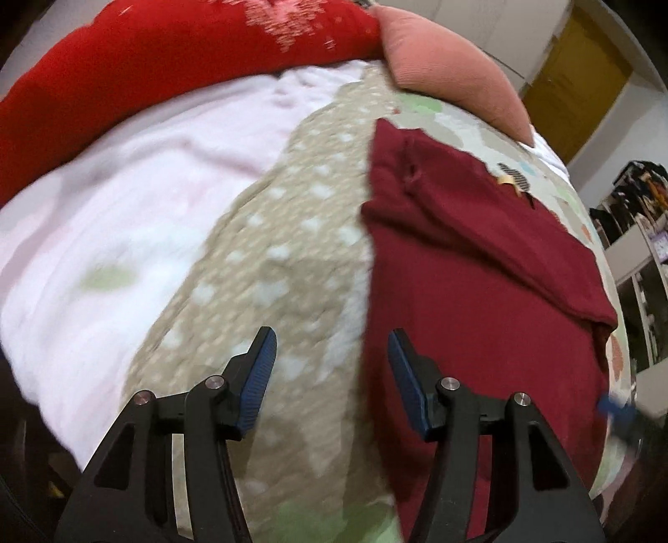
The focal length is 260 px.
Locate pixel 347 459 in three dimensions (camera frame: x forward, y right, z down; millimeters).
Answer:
(104, 9, 93)

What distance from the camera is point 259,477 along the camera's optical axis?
88 mm

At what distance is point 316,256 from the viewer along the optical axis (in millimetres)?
162

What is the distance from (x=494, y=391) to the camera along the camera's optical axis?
0.432 ft

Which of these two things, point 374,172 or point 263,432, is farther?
point 374,172

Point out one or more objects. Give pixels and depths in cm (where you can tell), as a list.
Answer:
- patterned quilt [259, 267]: 14.7 cm
- yellow door [580, 74]
- white blanket [104, 200]
- red bedcover [146, 54]
- dark red garment [480, 267]: 18.5 cm
- pink pillow [451, 71]: 33.5 cm

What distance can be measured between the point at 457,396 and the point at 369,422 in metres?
0.066

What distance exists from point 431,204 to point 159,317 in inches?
7.40

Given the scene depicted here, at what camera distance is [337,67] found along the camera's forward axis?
420 millimetres

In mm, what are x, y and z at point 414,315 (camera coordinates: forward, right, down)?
(149, 51, 26)

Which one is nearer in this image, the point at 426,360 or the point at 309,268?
the point at 426,360

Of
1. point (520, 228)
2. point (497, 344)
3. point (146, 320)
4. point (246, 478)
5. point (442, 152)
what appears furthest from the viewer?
point (520, 228)

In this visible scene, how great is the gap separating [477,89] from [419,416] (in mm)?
580

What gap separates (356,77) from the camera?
38.5 cm

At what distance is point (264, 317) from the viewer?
0.438 ft

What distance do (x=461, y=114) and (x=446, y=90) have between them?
5.6 centimetres

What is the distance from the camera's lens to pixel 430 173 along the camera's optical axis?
18.8 centimetres

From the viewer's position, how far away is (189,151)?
0.189m
